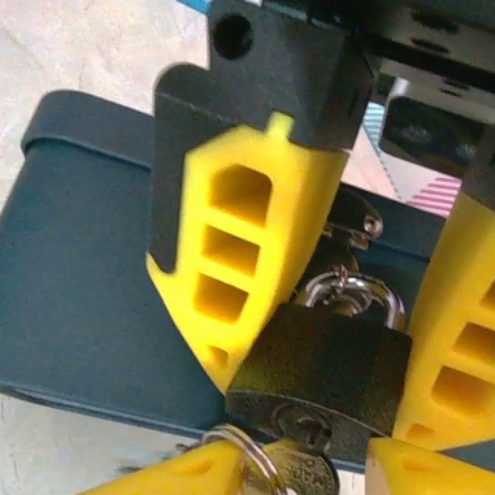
In a y-up frame laid over the photo, is the y component of the offset vector from the key at (307, 473) toward the padlock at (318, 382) positive or negative?
A) positive
B) negative
A)
If a waterline drawn on the image rose steadily from its bottom edge, which of the key at (307, 473) or the padlock would it reach last?
A) the padlock
B) the key
A)
